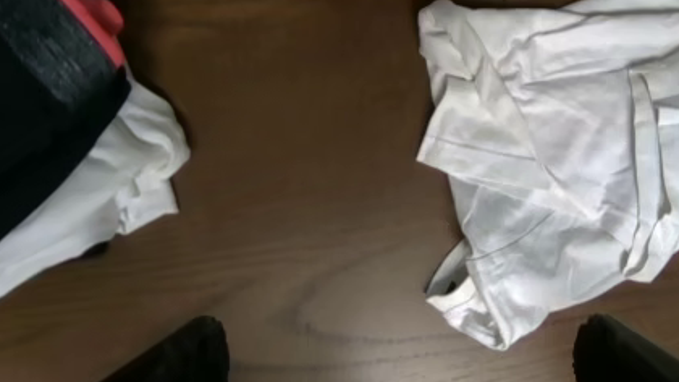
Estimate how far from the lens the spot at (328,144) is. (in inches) Roughly 15.4in.
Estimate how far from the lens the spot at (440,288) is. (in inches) Roughly 15.4in.
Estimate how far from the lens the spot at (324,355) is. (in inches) Roughly 15.7in.
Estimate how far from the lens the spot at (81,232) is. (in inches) Roughly 13.9in.
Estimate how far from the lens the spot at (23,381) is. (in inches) Roughly 16.1in.
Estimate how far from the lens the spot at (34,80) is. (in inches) Roughly 11.8in.
